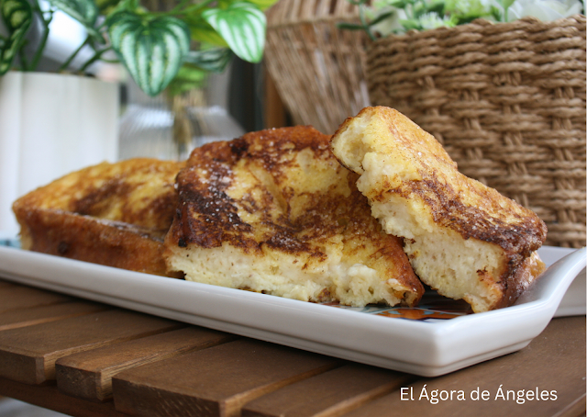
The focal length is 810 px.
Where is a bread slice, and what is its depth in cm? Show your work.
Location: (284, 224)
Edge pixels: (178, 182), (422, 287)
Apparent size = sqrt((422 - 178)^2 + (287 - 182)^2) = 266 px
Actual size ≈ 10.2 cm
Depth = focal length * actual size / apparent size = 810 * 10.2 / 266 = 31.1 cm
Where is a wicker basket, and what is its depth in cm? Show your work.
Location: (499, 107)
Edge pixels: (409, 32), (585, 196)
Apparent size = sqrt((585 - 409)^2 + (196 - 32)^2) = 241 px
Actual size ≈ 11.6 cm
Depth = focal length * actual size / apparent size = 810 * 11.6 / 241 = 39.0 cm
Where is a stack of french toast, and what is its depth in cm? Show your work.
Location: (299, 217)
Edge pixels: (13, 206), (545, 228)
Apparent size = sqrt((545 - 13)^2 + (228 - 206)^2) = 532 px
Actual size ≈ 20.3 cm
Depth = focal length * actual size / apparent size = 810 * 20.3 / 532 = 30.9 cm
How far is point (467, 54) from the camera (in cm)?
38.9
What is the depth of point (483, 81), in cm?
39.0
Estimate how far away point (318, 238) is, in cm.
30.9
